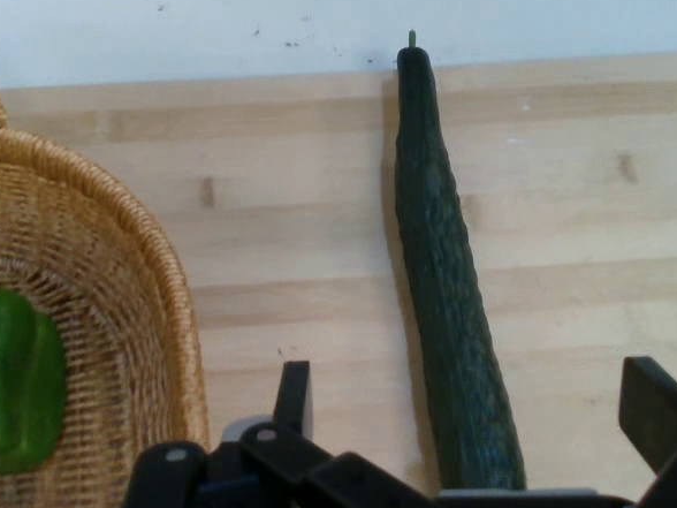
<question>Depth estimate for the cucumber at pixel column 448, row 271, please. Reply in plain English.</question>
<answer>It's about 36cm away.</answer>
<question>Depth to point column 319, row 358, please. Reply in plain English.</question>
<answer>Its depth is about 37cm.</answer>
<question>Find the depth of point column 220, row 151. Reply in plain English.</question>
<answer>It's 42cm away.</answer>
